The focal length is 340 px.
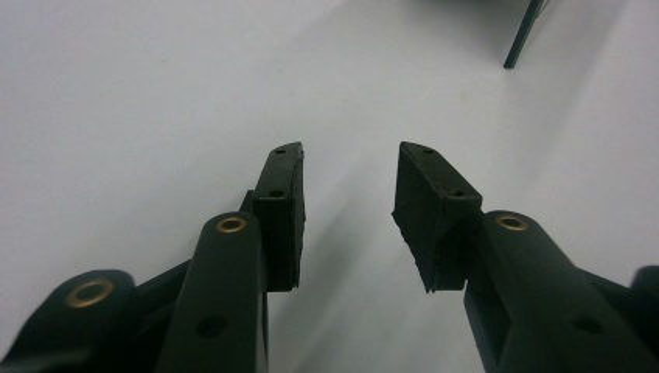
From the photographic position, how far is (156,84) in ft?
0.52

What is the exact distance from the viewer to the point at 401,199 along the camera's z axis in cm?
10.6

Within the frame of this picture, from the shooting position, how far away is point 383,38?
19.8 centimetres

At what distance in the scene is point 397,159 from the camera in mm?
156

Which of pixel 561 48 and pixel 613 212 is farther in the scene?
pixel 561 48

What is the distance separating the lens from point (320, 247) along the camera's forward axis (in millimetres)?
130

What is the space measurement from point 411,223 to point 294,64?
0.12 metres

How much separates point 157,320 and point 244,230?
0.93 inches

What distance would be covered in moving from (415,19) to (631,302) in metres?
0.19

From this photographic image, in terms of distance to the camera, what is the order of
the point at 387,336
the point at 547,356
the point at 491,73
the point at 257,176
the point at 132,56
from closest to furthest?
1. the point at 547,356
2. the point at 387,336
3. the point at 257,176
4. the point at 132,56
5. the point at 491,73

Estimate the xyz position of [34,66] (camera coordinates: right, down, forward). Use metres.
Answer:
(-0.135, -0.055, 0.153)

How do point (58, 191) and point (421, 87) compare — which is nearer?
point (58, 191)

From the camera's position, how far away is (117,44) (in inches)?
6.56

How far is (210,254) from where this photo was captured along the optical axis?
2.66 inches

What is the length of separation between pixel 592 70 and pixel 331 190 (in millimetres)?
195

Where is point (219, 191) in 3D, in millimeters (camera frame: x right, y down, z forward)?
(-44, 2, 136)

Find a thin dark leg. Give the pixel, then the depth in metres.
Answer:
(523, 34), 0.189 metres

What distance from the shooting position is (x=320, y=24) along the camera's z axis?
0.20 meters
